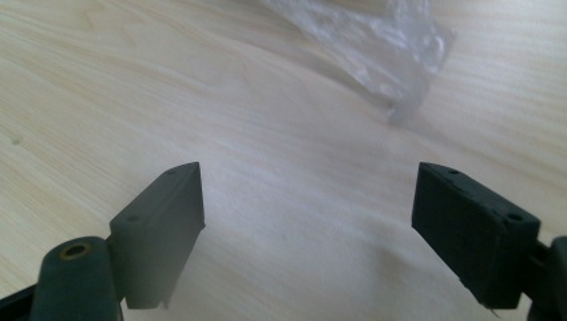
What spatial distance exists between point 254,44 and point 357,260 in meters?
0.14

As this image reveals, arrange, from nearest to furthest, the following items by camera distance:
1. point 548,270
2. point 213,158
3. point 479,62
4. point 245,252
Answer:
point 548,270 → point 245,252 → point 213,158 → point 479,62

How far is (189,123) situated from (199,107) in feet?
0.04

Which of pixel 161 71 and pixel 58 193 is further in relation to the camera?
pixel 161 71

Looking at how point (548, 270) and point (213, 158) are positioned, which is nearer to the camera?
point (548, 270)

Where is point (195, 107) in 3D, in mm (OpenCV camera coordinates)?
(-50, -30, 166)

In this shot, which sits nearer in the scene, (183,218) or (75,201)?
(183,218)

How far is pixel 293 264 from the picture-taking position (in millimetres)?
122

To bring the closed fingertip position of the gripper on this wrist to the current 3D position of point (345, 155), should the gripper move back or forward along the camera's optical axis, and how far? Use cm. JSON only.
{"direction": "forward", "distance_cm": 3.3}

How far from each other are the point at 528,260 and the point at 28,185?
20.3cm

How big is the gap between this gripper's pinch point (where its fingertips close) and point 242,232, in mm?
41

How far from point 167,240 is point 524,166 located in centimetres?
15.9

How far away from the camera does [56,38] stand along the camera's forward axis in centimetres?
20.4

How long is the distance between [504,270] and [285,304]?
7.7cm

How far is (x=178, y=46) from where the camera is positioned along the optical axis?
19.2 centimetres

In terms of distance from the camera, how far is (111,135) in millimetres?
160

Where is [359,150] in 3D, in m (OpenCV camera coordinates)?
(0.038, -0.005, 0.147)

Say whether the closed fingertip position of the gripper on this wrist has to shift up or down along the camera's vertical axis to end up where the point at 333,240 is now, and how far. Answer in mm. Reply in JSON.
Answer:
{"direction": "down", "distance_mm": 28}

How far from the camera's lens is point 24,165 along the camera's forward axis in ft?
0.50

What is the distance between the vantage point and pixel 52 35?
20.6 centimetres

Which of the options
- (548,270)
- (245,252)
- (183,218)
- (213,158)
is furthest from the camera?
(213,158)

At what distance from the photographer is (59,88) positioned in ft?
0.59

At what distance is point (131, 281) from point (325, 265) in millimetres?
78

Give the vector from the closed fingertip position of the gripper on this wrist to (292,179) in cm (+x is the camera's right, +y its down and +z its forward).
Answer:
(-0.4, 0.3, 2.9)

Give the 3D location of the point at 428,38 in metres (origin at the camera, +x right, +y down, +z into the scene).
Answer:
(0.091, -0.077, 0.181)

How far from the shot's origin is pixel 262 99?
0.17m

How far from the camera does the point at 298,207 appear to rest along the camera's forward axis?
134mm
